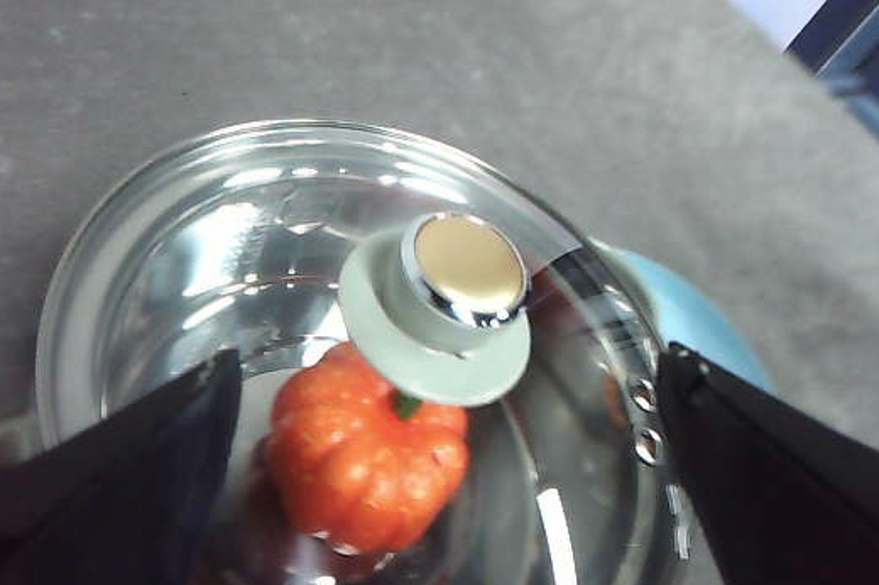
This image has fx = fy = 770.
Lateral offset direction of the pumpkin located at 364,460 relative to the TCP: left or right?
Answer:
Left
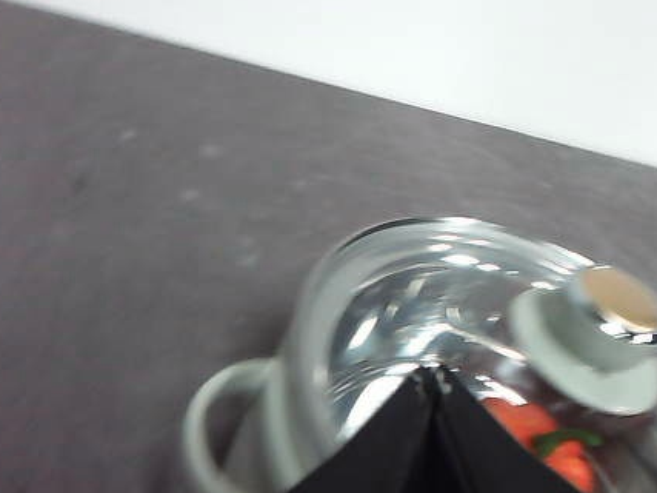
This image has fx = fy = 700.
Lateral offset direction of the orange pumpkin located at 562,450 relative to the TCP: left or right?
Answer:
Right
